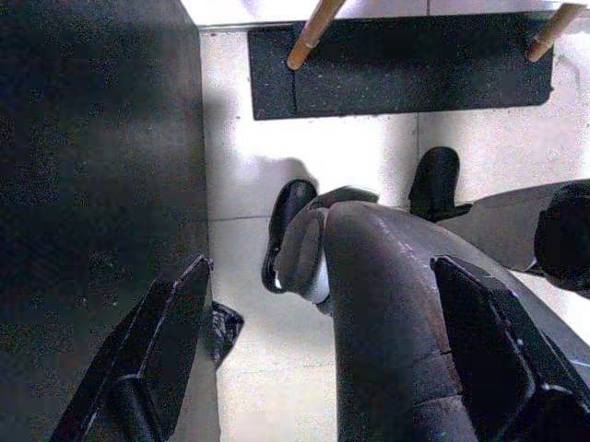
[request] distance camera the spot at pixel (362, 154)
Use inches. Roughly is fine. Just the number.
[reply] 26
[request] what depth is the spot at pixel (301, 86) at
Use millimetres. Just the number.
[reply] 605
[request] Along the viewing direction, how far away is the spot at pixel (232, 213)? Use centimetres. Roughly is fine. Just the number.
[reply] 66
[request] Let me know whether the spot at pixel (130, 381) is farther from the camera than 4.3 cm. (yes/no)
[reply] yes
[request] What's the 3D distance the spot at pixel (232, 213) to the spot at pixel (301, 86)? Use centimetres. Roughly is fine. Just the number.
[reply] 24
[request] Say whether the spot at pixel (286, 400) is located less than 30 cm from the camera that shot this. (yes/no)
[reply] no
